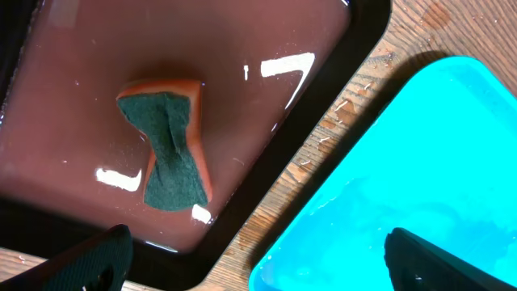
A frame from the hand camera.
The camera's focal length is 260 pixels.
> Along the approach direction, how far must the gripper still advance to reach the tray at (x=404, y=162)? Give it in mm.
I'd say 144 mm.
> does the gripper need to shift right to line up with the tray at (x=404, y=162)
Return a boolean.
True
